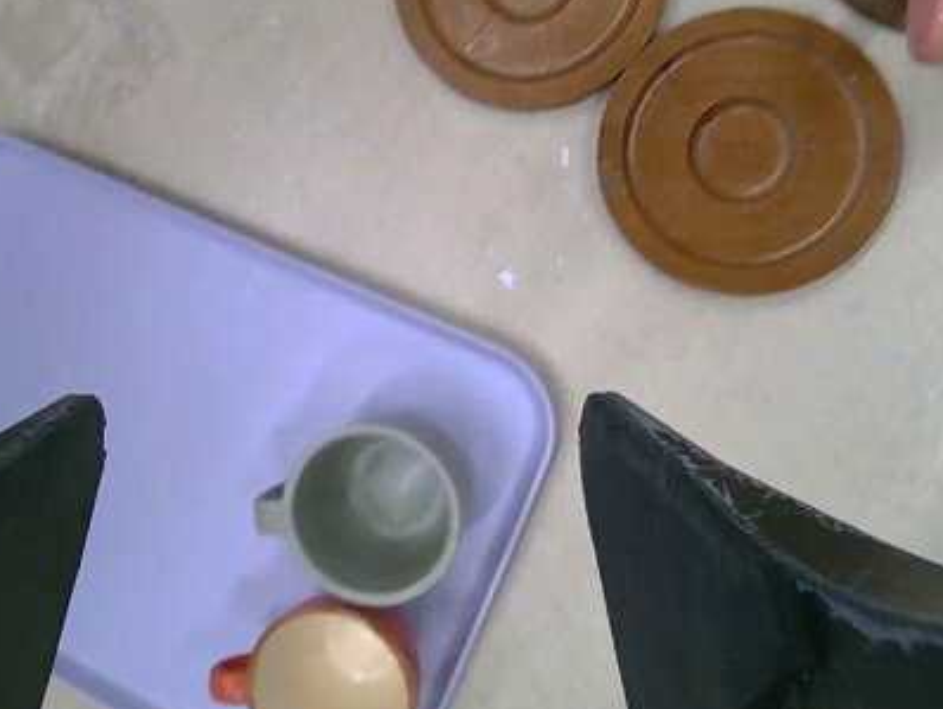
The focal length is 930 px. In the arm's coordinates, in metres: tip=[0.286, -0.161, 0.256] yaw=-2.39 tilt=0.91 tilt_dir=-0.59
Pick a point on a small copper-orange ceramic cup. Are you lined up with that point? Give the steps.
Small copper-orange ceramic cup: at (328, 684)
Where the gripper would land if it went straight down: (522, 345)
Error right in the picture ≈ -0.065 m
Error up in the picture ≈ -0.124 m
Picture right, in the arm's axes = (cos(yaw), sin(yaw)) = (cos(-2.39), sin(-2.39)) = (-0.731, -0.683)
Picture up, in the arm's axes = (-sin(yaw), cos(yaw)) = (0.683, -0.731)
Move = error right × picture right + error up × picture up = -0.065 × (-0.731, -0.683) + (-0.124) × (0.683, -0.731) = (-0.037, 0.135) m
Target = tip + move = (0.286, -0.161) + (-0.037, 0.135) = (0.249, -0.026) m
Length of the move = √((-0.037)² + 0.135²) = 0.140 m
Lined up (within 0.02 m)? 0.140 ≥ 0.02, so no
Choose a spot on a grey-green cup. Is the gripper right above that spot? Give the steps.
Grey-green cup: at (366, 506)
Where the gripper would land if it went straight down: (522, 345)
Error right in the picture ≈ -0.064 m
Error up in the picture ≈ -0.067 m
Picture right, in the arm's axes = (cos(yaw), sin(yaw)) = (cos(-2.39), sin(-2.39)) = (-0.731, -0.683)
Picture up, in the arm's axes = (-sin(yaw), cos(yaw)) = (0.683, -0.731)
Move = error right × picture right + error up × picture up = -0.064 × (-0.731, -0.683) + (-0.067) × (0.683, -0.731) = (0.001, 0.093) m
Target = tip + move = (0.286, -0.161) + (0.001, 0.093) = (0.287, -0.068) m
Length of the move = √(0.001² + 0.093²) = 0.093 m
Lined up (within 0.02 m)? 0.093 ≥ 0.02, so no
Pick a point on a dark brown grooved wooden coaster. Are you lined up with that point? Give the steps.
Dark brown grooved wooden coaster: at (749, 131)
Where the gripper would land if it went straight down: (522, 345)
Error right in the picture ≈ 0.088 m
Error up in the picture ≈ 0.083 m
Picture right, in the arm's axes = (cos(yaw), sin(yaw)) = (cos(-2.39), sin(-2.39)) = (-0.731, -0.683)
Picture up, in the arm's axes = (-sin(yaw), cos(yaw)) = (0.683, -0.731)
Move = error right × picture right + error up × picture up = 0.088 × (-0.731, -0.683) + 0.083 × (0.683, -0.731) = (-0.008, -0.121) m
Target = tip + move = (0.286, -0.161) + (-0.008, -0.121) = (0.278, -0.282) m
Length of the move = √((-0.008)² + (-0.121)²) = 0.121 m
Lined up (within 0.02 m)? 0.121 ≥ 0.02, so no
